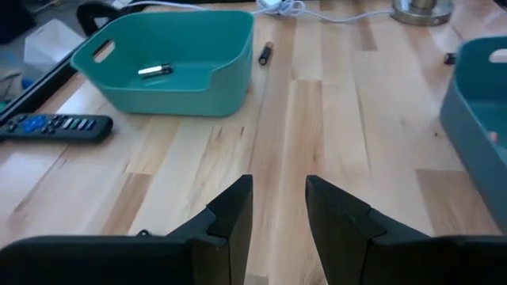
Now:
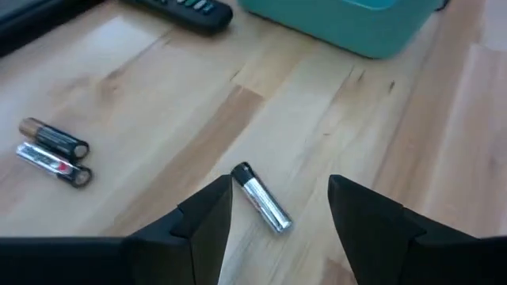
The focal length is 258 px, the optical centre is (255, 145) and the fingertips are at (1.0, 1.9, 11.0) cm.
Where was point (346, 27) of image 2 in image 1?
[195, 104]
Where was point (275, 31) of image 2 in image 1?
[151, 120]
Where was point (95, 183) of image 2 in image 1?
out of view
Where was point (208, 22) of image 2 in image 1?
[92, 135]
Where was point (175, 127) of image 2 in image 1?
[87, 222]
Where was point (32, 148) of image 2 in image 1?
out of view
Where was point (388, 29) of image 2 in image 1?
[220, 97]
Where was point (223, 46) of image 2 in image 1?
[112, 147]
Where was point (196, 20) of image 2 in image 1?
[82, 137]
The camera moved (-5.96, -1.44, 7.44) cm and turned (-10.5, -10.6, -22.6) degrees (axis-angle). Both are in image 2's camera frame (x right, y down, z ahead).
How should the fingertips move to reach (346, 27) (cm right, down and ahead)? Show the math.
Same point in image 1: (195, 104)
Lens distortion: small
With the camera's turn undone = (195, 104) rotated by (10.5, 10.6, 22.6) degrees = (271, 44)
Shift in x = 271 - 346 = -75 px
Pixels from centre = 271 - 255 = 16 px
Depth = (focal length * move right - pixels from centre * move ahead) / shift = (258 * (-5.96) - 16 * 7.44) / (-75) = (-1537.68 - 119.04) / (-75) = -1656.72 / (-75) = 22.1 cm
Right of the camera = (x - centre x) * depth / focal length = (346 - 255) * 22.1 / 258 = 7.8 cm
Down from the camera = (y - centre y) * depth / focal length = (27 - 145) * 22.1 / 258 = -10.1 cm
Offset = (right, down, depth) - fingertips = (7.8, -10.1, 22.1) - (1.0, 1.9, 11.0) = (6.8, -12.0, 11.1) cm
Would closing now pinch that exact spot? no
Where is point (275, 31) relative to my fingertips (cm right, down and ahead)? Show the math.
Same point in image 1: (151, 120)
Lens distortion: small
With the camera's turn undone = (151, 120) rotated by (10.5, 10.6, 22.6) degrees = (225, 45)
Shift in x = 225 - 275 = -50 px
Pixels from centre = 225 - 255 = -30 px
Depth = (focal length * move right - pixels from centre * move ahead) / shift = (258 * (-5.96) - (-30) * 7.44) / (-50) = (-1537.68 - (-223.2)) / (-50) = -1314.48 / (-50) = 26.3 cm
Right of the camera = (x - centre x) * depth / focal length = (275 - 255) * 26.3 / 258 = 2.0 cm
Down from the camera = (y - centre y) * depth / focal length = (31 - 145) * 26.3 / 258 = -11.6 cm
Offset = (right, down, depth) - fingertips = (2.0, -11.6, 26.3) - (1.0, 1.9, 11.0) = (1.0, -13.5, 15.3) cm
Would closing now pinch that exact spot? no
